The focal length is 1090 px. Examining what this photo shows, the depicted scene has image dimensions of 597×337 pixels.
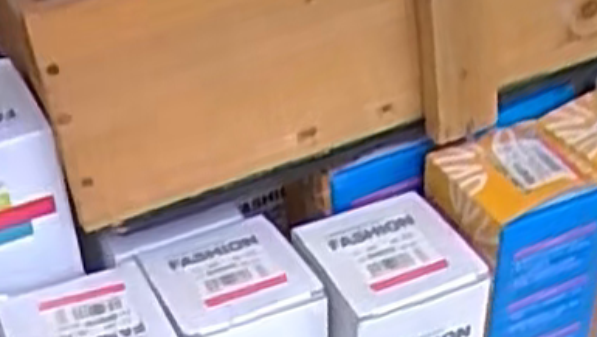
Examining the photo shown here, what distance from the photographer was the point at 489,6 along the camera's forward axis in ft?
1.874

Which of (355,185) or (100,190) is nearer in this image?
(100,190)

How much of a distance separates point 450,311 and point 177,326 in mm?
138

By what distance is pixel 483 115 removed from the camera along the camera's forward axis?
598 mm

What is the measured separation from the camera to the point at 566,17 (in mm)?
597

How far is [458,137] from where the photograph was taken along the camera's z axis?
599 millimetres

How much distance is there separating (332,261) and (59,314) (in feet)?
0.470

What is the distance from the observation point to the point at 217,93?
0.545 m

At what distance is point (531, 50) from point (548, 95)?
0.132 feet

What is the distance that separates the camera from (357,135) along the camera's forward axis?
0.596m

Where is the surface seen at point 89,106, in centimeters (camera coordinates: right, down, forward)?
(-10.1, -3.0, 52.2)

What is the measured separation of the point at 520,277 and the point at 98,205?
22.3 cm

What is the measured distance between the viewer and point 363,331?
538 millimetres

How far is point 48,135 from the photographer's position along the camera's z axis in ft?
1.778

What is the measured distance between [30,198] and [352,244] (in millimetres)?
170

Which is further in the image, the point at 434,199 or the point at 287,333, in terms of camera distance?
the point at 434,199

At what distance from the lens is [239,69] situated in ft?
1.779

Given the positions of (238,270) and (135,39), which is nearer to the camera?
(135,39)

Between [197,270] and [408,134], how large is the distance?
14.0 cm

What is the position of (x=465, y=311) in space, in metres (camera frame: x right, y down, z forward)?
(0.086, 0.073, 0.560)

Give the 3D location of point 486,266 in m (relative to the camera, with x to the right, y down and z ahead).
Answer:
(0.094, 0.049, 0.549)
